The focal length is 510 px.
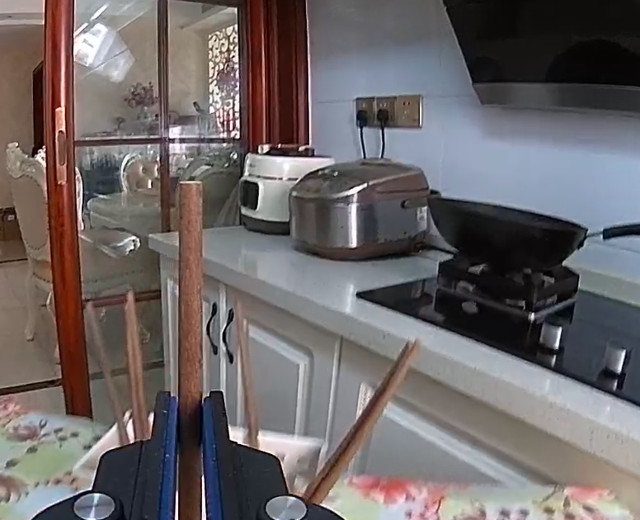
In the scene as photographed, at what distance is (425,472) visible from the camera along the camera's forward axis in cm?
70.6

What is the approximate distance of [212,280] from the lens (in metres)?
1.16

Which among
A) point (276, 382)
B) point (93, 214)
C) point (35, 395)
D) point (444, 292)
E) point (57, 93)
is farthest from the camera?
point (35, 395)

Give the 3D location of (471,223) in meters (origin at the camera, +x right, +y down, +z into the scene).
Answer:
(0.251, -0.060, 0.813)

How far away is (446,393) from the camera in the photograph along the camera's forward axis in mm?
665

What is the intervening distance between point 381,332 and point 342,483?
0.26m

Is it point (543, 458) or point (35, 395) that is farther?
point (35, 395)

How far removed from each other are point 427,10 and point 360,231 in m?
0.67

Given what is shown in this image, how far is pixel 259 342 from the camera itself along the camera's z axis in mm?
1040

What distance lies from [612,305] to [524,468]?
45.0cm

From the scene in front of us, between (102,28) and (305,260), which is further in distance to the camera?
(102,28)

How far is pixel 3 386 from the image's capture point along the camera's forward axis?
6.458ft

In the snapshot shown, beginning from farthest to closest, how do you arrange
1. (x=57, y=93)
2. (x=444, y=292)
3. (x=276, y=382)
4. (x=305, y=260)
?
(x=57, y=93) > (x=305, y=260) > (x=276, y=382) > (x=444, y=292)

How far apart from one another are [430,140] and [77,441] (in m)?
1.14

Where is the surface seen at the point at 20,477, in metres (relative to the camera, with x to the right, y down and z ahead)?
(-0.309, 0.236, 0.439)

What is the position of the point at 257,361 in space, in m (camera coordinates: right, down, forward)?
(-0.128, 0.215, 1.057)

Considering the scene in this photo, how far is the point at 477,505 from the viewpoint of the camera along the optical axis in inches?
18.83

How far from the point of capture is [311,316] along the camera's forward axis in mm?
855

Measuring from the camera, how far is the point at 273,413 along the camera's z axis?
3.383ft

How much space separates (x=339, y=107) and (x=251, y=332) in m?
0.86

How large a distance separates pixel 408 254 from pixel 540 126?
1.474 ft

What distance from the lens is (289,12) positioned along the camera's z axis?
1630 mm
